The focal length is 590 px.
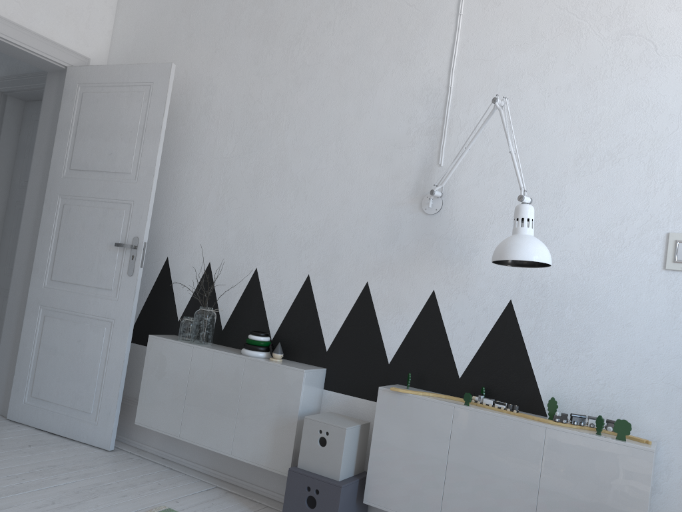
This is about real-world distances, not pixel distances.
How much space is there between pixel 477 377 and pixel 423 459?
15.1 inches

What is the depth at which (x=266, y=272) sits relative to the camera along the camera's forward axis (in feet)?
9.53

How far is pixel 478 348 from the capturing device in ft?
7.65

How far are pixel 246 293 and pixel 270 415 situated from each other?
2.15 feet

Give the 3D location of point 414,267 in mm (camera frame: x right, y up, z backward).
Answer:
(313, -26, -2511)

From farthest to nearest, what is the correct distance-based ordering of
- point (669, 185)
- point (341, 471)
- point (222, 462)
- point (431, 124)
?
1. point (222, 462)
2. point (431, 124)
3. point (341, 471)
4. point (669, 185)

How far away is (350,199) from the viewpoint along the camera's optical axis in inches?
107

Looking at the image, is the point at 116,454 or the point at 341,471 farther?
the point at 116,454

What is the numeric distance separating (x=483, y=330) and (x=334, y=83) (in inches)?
54.0

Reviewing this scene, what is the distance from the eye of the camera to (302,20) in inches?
118

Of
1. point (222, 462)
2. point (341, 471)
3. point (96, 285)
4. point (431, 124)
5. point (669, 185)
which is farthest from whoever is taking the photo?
point (96, 285)

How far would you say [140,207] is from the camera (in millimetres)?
3130

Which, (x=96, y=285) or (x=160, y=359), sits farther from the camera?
(x=96, y=285)

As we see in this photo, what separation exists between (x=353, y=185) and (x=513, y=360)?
3.43ft

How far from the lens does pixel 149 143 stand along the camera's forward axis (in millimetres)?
3154

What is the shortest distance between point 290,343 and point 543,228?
4.09 ft

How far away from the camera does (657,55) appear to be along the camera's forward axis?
2.13 meters

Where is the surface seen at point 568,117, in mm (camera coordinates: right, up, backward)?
(872, 549, -2265)

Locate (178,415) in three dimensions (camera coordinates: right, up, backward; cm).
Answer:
(-79, -75, -285)

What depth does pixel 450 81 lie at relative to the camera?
2527 millimetres

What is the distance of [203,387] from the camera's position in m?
2.79

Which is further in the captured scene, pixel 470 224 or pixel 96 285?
pixel 96 285

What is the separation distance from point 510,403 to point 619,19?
1.50m
